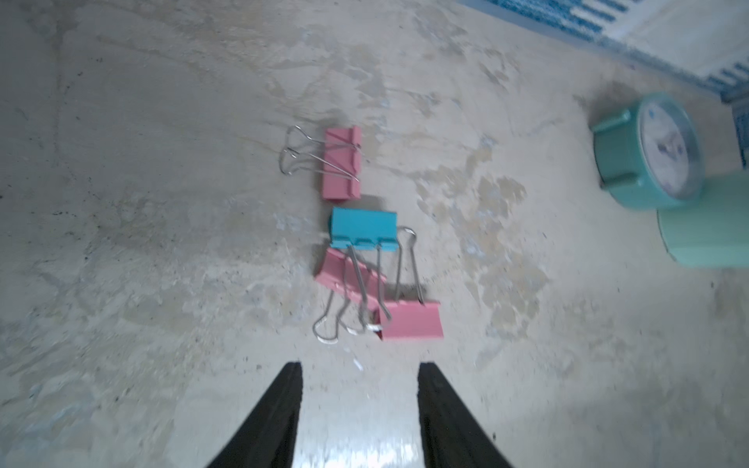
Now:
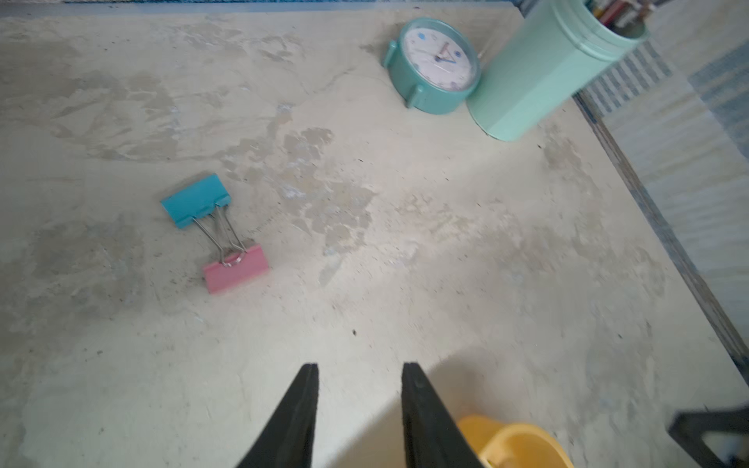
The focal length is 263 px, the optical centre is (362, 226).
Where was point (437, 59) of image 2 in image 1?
[660, 148]
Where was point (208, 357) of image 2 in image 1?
[356, 413]
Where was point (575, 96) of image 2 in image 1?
out of view
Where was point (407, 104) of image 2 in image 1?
[604, 186]
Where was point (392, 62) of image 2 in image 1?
[607, 132]
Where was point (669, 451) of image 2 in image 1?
out of view
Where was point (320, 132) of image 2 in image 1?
[514, 185]
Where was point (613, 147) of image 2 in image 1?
out of view
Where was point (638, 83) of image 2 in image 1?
out of view
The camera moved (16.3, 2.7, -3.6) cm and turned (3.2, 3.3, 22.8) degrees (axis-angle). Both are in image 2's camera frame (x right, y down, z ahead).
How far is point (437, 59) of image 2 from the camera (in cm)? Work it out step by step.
In image 1: (660, 148)
Lens distortion: small, but non-square pixels can throw off triangulation
Depth ≈ 35.3 cm
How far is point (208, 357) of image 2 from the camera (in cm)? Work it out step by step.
In image 1: (356, 413)
Lens distortion: small, but non-square pixels can throw off triangulation
Depth ≈ 21.7 cm
